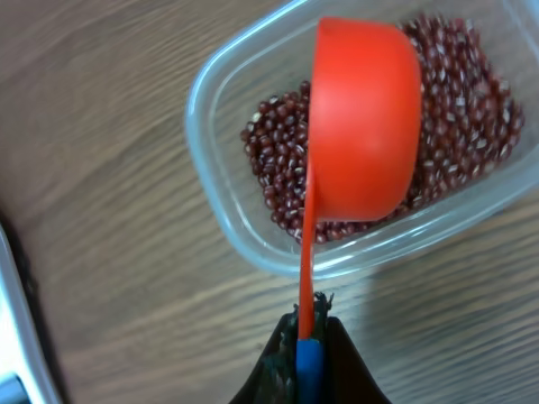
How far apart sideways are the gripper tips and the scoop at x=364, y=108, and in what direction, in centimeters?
1.1cm to the right
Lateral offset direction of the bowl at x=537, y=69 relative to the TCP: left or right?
right
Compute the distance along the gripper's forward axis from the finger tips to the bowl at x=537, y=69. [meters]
approximately 0.089m
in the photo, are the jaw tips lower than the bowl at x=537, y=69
yes
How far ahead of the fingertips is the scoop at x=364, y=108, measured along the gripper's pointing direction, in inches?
approximately 0.7in
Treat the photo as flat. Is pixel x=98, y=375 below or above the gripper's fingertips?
below
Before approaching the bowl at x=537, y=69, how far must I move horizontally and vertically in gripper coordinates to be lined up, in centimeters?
9.0cm to the right, 5.8cm up
